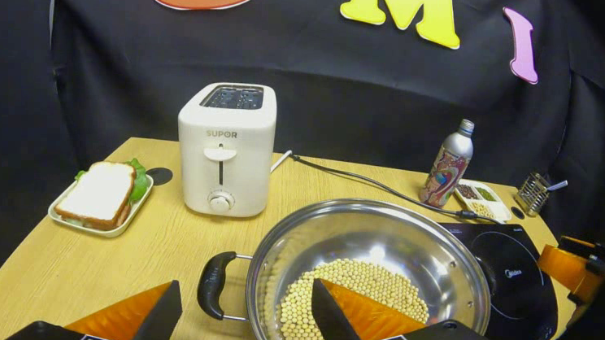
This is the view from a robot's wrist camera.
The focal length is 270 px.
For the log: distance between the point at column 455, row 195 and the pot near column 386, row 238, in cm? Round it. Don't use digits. Thirty-three centimetres.
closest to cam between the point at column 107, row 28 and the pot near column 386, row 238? The pot near column 386, row 238.
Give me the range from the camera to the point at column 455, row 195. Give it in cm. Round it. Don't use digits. Fifty-three centimetres.
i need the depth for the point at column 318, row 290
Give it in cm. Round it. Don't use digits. Fourteen centimetres.
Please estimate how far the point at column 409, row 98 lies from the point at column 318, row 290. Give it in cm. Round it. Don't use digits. Sixty-four centimetres.
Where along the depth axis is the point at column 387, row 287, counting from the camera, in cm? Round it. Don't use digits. Twenty-eight centimetres.
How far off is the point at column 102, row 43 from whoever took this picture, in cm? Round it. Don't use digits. Forty-two centimetres.
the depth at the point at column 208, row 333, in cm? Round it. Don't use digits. Nineteen centimetres.
